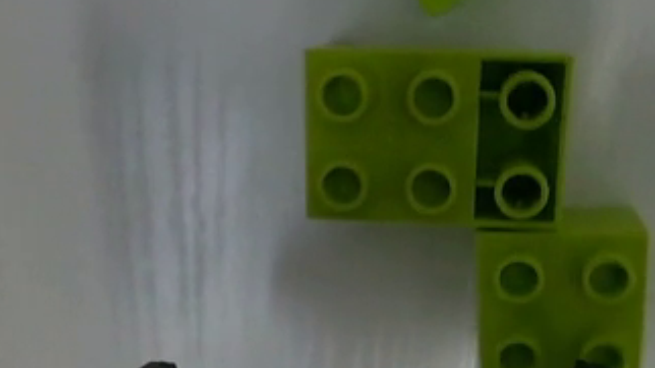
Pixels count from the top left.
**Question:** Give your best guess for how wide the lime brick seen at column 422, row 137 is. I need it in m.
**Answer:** 0.030 meters.

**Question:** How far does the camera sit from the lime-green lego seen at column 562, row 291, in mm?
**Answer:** 148 millimeters.

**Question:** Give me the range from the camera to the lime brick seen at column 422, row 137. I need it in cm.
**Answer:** 14.3 centimeters.

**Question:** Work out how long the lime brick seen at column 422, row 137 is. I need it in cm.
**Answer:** 4.5 centimeters.

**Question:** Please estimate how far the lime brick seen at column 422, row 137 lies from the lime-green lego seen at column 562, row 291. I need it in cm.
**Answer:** 3.8 centimeters.

